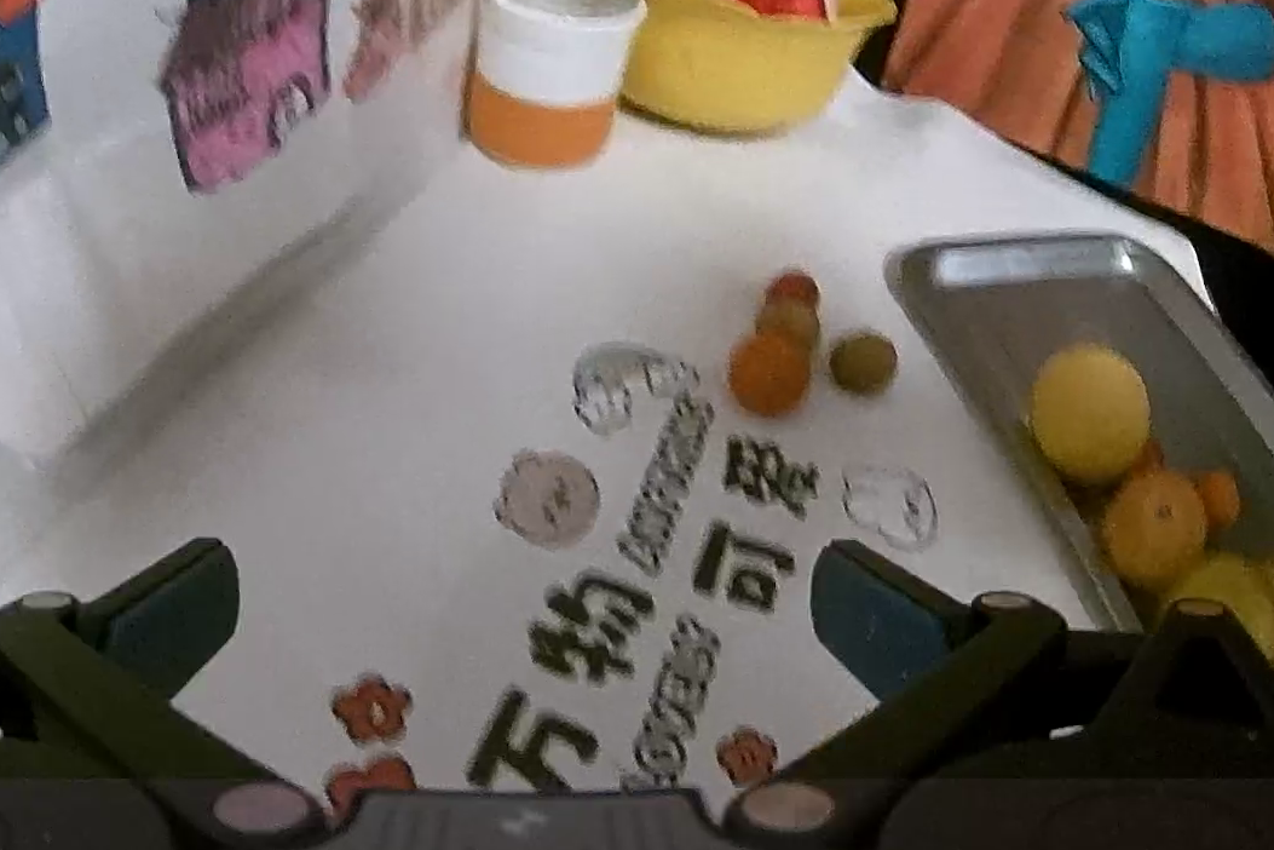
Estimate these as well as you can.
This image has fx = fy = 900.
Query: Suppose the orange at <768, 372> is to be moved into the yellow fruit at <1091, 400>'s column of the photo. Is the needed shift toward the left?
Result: No.
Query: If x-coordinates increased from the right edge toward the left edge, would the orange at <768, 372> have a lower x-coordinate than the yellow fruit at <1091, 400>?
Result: No.
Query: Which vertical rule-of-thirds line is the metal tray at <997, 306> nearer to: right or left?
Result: Right.
